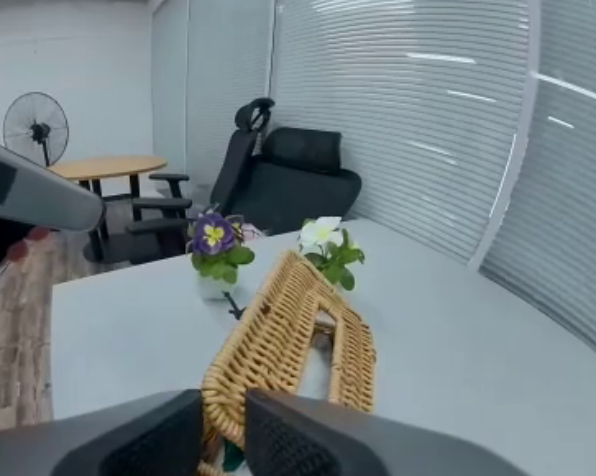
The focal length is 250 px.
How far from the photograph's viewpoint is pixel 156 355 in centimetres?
25.6

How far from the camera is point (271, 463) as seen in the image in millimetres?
72

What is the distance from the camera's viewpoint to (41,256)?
4.791 ft

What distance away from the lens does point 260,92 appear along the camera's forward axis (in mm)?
1267

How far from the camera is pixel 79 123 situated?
1.991 m

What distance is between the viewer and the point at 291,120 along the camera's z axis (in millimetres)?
1165

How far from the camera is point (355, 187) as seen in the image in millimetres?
932

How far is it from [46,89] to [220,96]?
87.84 inches

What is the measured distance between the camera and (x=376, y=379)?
0.307 meters

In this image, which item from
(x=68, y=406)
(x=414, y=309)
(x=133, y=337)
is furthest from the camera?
(x=414, y=309)

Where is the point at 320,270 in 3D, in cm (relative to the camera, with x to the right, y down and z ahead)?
(3.5, 4.8, 38.1)

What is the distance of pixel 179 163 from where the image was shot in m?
2.135

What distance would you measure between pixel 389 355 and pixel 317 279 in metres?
0.220

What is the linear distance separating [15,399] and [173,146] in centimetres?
238.9

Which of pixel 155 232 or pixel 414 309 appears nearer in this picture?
pixel 414 309

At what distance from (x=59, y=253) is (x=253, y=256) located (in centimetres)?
240.3

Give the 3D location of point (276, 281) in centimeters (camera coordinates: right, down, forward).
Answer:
(-1.5, 3.1, 17.8)

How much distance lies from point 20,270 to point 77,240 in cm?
65.9

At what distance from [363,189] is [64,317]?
995mm

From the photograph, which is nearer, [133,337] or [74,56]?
[133,337]

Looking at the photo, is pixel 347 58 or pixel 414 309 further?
pixel 347 58

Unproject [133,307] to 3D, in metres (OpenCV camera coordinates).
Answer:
(-0.253, 0.108, 0.319)

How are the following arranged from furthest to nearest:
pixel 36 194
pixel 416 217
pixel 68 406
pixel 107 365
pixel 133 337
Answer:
1. pixel 416 217
2. pixel 133 337
3. pixel 107 365
4. pixel 68 406
5. pixel 36 194
